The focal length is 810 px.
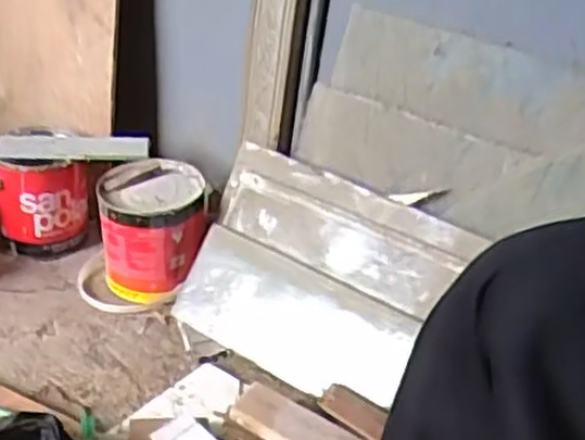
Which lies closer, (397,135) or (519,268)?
(519,268)

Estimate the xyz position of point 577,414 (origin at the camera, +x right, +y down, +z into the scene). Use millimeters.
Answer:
(123, 86, 373)

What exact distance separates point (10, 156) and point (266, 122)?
37.5 cm

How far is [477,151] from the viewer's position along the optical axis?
1.023m

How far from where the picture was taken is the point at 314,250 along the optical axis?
3.566ft

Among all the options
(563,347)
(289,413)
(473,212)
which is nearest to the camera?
(563,347)

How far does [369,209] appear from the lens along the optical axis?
3.576 feet

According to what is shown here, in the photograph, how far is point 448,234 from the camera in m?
1.018

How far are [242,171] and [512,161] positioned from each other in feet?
1.125

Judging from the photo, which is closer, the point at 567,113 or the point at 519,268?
the point at 519,268

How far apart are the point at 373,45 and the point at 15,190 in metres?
0.538

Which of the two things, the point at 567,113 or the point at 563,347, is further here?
the point at 567,113

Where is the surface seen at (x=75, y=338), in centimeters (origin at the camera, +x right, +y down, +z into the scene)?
(-29.5, 16.0, 107.1)

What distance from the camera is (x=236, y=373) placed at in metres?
1.054

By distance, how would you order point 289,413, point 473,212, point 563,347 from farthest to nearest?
point 473,212
point 289,413
point 563,347

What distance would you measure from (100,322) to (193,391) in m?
0.193

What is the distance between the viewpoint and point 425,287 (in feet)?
3.322

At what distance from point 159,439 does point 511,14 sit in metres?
0.598

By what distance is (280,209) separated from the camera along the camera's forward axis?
1105 mm

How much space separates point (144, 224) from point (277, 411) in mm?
332

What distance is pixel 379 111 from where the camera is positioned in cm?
109.2

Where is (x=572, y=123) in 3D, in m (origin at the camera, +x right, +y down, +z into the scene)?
(0.296, -0.099, 0.966)

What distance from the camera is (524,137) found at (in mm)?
1004
